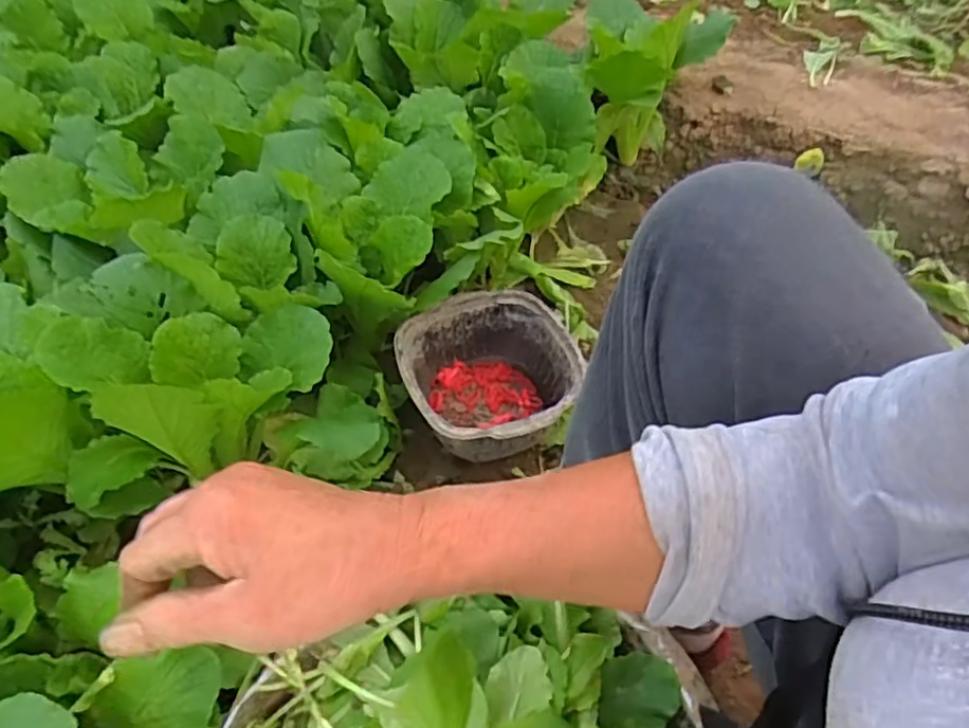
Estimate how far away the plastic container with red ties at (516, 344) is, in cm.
75.7
